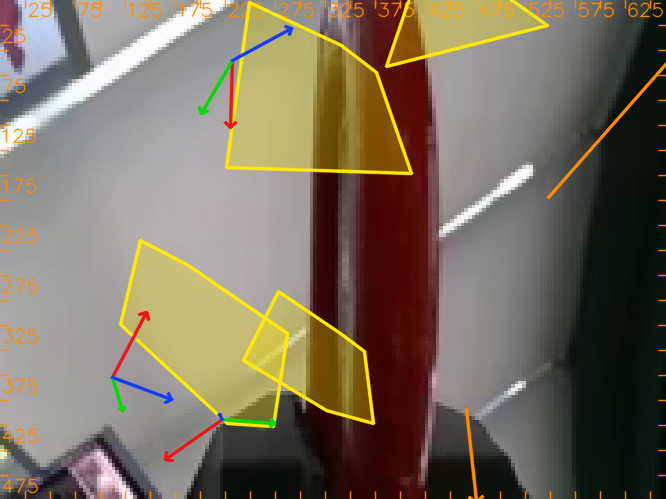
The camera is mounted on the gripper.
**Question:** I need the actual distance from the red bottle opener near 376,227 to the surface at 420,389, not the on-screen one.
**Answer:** 1.1 cm.

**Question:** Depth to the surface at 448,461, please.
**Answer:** 7.7 cm.

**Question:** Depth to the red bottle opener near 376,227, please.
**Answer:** 6.7 cm.

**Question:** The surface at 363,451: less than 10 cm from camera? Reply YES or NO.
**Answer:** YES.

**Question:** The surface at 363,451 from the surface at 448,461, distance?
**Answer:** 1.0 cm.

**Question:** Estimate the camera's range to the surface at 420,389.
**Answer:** 6.9 cm.

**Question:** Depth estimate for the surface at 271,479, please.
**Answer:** 7.2 cm.

